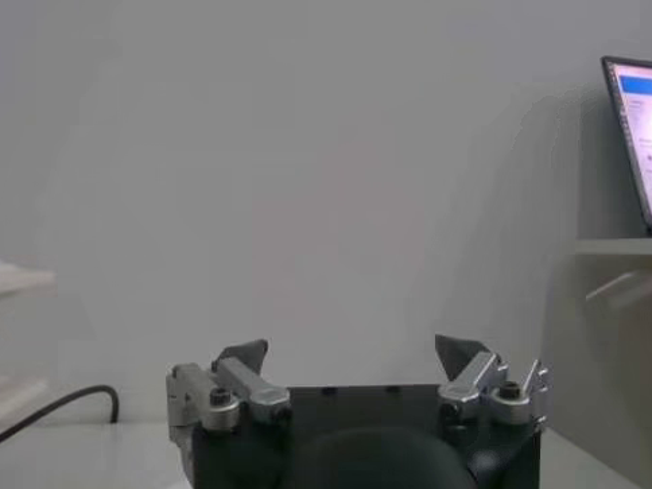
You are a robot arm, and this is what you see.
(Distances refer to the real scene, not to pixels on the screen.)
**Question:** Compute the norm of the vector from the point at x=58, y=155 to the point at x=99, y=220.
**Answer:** They're about 8.2 centimeters apart.

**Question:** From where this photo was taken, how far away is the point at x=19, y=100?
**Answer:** The depth is 49.9 centimeters.

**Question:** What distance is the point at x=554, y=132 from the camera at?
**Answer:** About 60.8 centimeters.

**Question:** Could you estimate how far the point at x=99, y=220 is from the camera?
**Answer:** The point at x=99, y=220 sits about 51.6 centimeters away.

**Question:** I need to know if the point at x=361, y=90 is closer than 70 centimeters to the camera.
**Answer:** Yep

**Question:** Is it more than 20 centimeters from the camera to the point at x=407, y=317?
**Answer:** Yep

